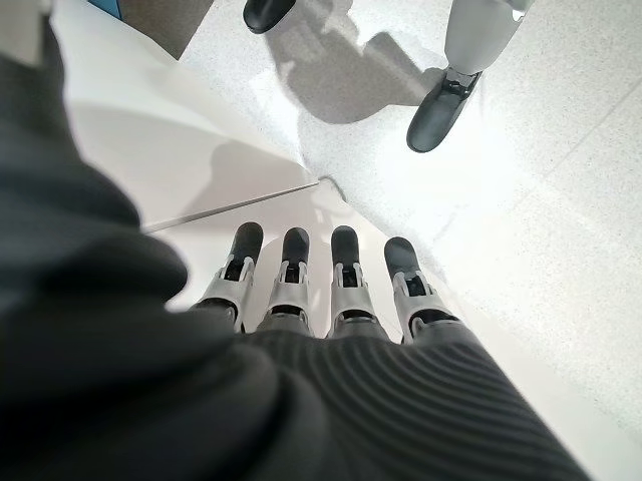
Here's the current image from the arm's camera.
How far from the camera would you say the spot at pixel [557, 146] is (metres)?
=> It's roughly 0.530 metres from the lens.
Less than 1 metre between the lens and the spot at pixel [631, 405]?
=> Yes
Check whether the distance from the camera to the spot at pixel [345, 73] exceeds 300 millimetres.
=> Yes
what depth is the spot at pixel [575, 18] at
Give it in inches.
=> Approximately 19.9 inches.
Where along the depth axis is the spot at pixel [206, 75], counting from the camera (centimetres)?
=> Close to 63.4 centimetres.
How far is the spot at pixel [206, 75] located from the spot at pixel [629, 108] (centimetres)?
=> It's about 72.3 centimetres.
